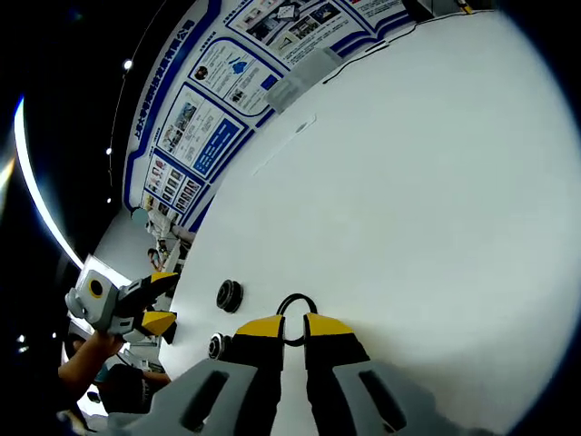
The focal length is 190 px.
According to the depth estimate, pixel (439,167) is 109mm from the camera.
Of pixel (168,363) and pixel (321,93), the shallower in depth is pixel (168,363).
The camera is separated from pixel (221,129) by 2054mm.
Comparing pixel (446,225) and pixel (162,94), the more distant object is pixel (162,94).
